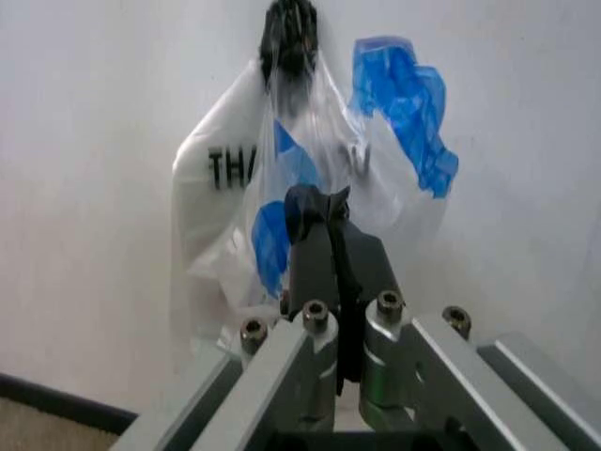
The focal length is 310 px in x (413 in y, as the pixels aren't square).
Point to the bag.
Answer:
(311, 178)

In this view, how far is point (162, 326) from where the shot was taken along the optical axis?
1.901 ft

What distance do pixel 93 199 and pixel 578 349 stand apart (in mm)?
793

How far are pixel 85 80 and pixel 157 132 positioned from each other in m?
0.152

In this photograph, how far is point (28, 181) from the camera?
0.601m

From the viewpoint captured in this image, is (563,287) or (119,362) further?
(119,362)

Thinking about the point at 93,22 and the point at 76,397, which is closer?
the point at 93,22

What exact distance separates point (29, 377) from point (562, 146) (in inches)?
42.50

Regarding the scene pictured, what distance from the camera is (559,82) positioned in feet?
1.170

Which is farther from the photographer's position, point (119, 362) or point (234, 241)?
point (119, 362)

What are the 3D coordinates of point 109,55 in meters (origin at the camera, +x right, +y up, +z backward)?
(-0.315, 0.212, -0.502)

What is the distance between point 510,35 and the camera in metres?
0.360

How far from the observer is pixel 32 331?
0.683 metres

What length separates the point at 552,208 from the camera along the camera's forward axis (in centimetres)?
38.2

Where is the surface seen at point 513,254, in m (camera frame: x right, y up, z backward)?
(0.285, -0.028, -0.403)

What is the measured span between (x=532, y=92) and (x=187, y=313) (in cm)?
51.7

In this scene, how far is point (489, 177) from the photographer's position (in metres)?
0.393

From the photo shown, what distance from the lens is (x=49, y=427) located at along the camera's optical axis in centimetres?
68.2
